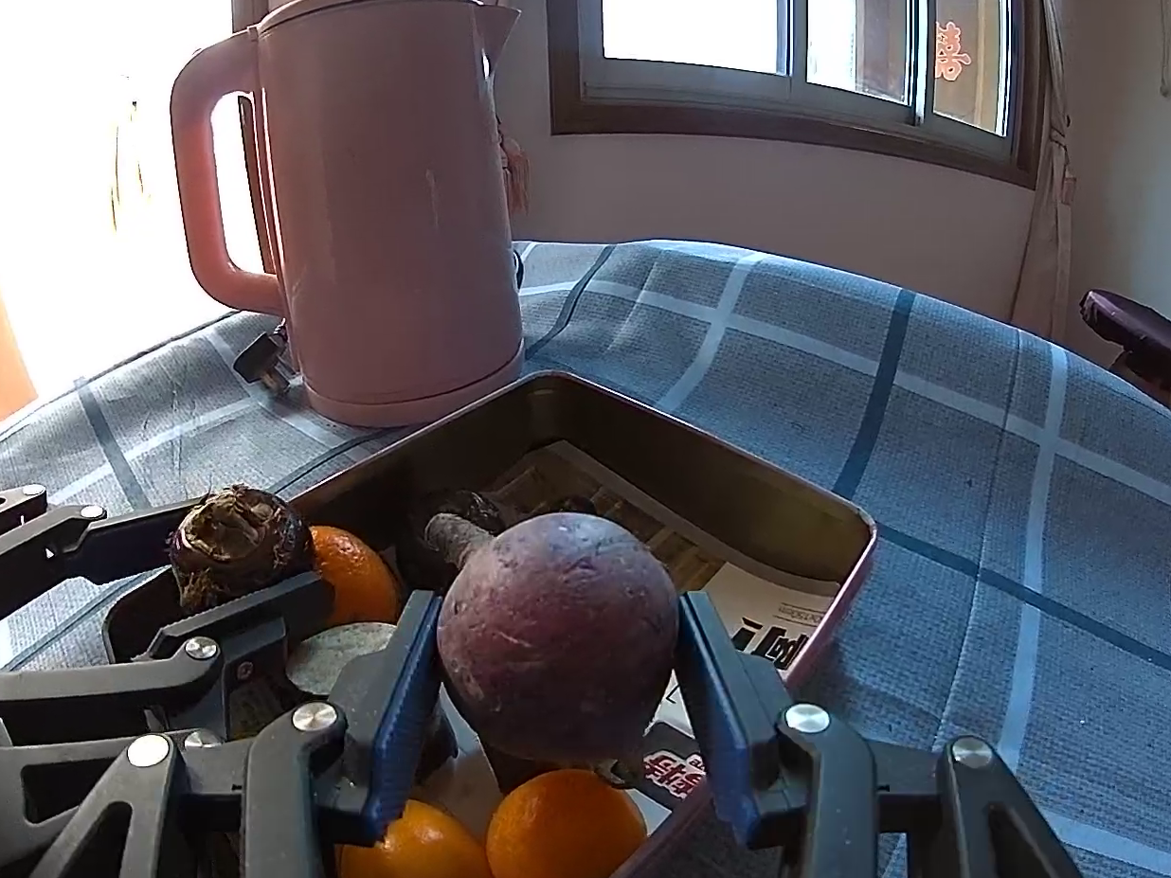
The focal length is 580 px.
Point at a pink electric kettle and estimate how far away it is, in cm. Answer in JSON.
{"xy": [367, 82], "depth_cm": 21.8}
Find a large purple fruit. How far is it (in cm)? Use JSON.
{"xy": [556, 625], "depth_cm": 9.1}
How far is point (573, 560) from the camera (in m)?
0.098
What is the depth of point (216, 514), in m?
0.139
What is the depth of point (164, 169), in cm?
145.3
